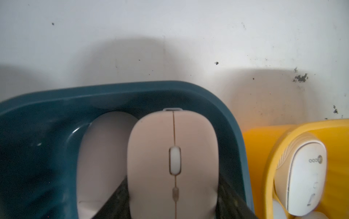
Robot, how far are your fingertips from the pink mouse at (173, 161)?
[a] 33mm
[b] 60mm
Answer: [a] 33mm
